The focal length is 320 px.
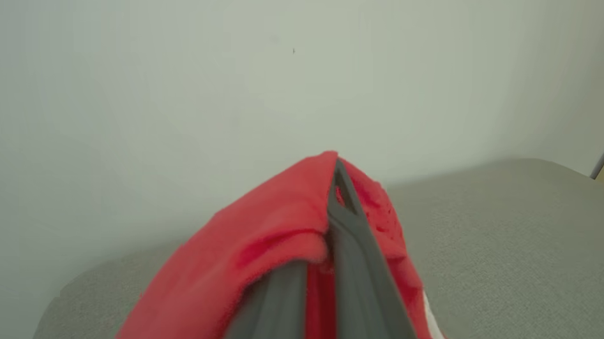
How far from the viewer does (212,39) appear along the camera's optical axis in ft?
1.08

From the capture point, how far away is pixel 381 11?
1.188 ft

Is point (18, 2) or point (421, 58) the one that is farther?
point (421, 58)

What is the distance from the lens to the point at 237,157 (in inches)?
17.23

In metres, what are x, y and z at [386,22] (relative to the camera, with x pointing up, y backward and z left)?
(0.177, -0.374, -0.102)

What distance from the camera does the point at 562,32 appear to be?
1.775 ft

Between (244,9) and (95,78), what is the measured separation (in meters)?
0.17

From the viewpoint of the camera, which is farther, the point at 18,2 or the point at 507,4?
the point at 507,4

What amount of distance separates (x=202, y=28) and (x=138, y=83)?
9.2cm

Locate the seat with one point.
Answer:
(535,248)

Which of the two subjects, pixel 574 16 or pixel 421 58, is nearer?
pixel 421 58

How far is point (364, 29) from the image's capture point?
37.0 centimetres

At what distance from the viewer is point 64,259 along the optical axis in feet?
1.50

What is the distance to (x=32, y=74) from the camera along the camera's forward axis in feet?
1.00

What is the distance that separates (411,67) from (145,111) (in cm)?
34.3

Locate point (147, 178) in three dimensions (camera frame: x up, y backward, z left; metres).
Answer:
(-0.011, -0.418, 0.202)

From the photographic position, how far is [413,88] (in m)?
0.45

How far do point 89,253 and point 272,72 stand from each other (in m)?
0.37
